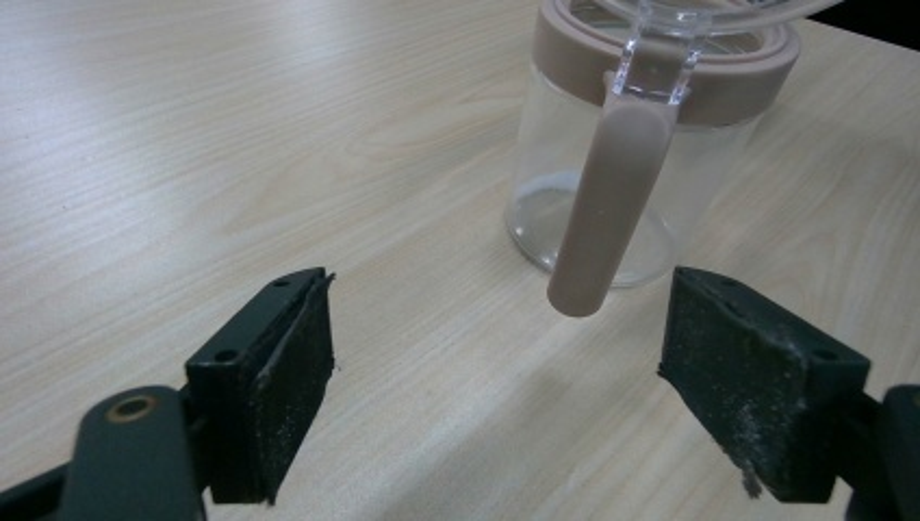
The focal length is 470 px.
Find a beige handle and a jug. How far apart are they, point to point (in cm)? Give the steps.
Beige handle: pixel (634, 131), depth: about 11.4 cm
Jug: pixel (660, 72), depth: about 11.3 cm
Gap in the image plane: about 1.5 cm
Depth gap = 11.4 - 11.3 = 0.1 cm
Straight-line distance = sqrt(gap in the image plane^2 + depth gap^2) = sqrt(1.5^2 + 0.1^2) = 1.5 cm
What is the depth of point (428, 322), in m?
0.176
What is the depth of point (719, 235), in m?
0.219
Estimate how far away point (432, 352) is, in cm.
16.7
